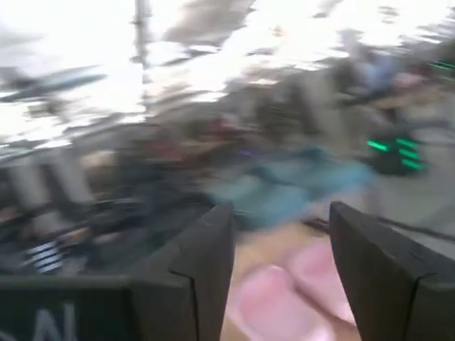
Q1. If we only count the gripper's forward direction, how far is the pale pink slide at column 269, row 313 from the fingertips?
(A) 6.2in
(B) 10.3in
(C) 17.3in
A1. B

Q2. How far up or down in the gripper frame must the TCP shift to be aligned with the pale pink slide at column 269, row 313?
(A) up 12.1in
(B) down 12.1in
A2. B

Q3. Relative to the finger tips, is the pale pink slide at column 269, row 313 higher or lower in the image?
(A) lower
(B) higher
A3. A

